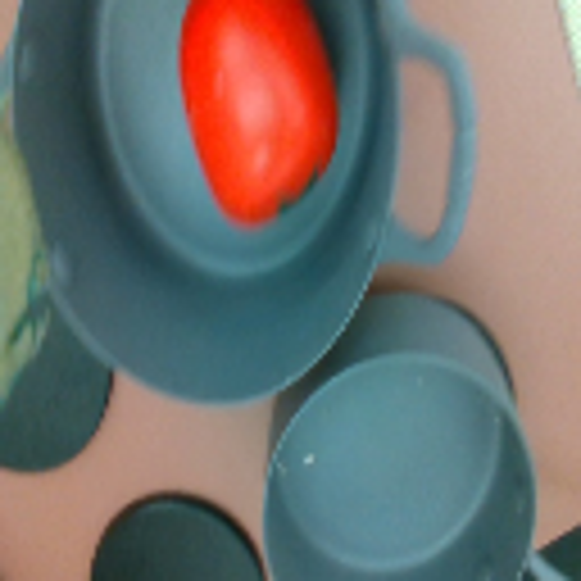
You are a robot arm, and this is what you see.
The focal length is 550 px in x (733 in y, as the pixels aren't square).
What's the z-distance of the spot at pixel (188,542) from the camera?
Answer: Around 31.4 centimetres.
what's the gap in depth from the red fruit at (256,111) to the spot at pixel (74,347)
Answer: It's 6.4 centimetres deeper.
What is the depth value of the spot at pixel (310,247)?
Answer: 25.5 centimetres from the camera.
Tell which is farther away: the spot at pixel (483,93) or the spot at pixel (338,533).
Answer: The spot at pixel (338,533), by depth.
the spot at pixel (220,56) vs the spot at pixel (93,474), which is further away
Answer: My answer is the spot at pixel (93,474).
